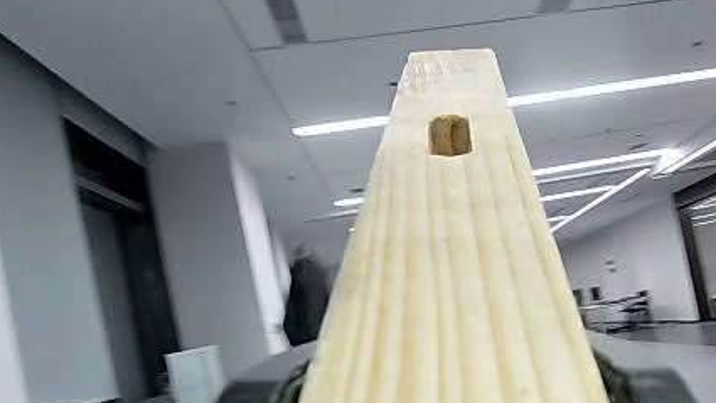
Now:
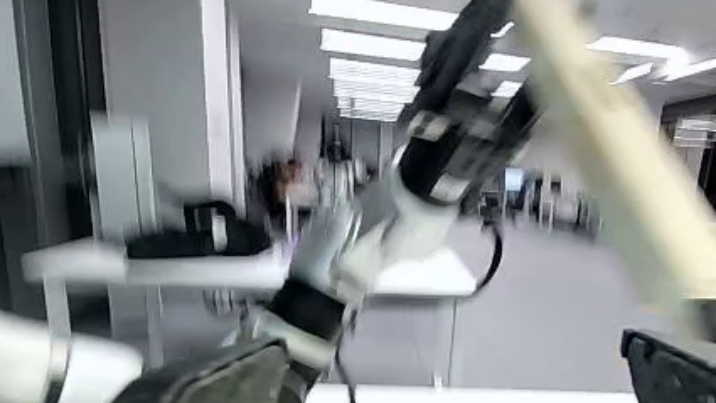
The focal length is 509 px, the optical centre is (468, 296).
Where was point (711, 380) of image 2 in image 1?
on the gripper
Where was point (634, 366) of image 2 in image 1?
on the gripper
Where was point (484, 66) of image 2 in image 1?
hidden
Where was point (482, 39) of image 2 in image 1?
moved
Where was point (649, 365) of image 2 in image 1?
on the gripper
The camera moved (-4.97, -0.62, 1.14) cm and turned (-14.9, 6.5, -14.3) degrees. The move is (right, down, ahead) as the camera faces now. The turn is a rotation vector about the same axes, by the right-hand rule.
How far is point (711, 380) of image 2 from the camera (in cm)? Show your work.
In image 1: it moves with the camera, so can't triangulate
Depth ~ 7.1 cm
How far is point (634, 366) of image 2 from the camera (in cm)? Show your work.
In image 1: it moves with the camera, so can't triangulate
Depth ~ 9.9 cm
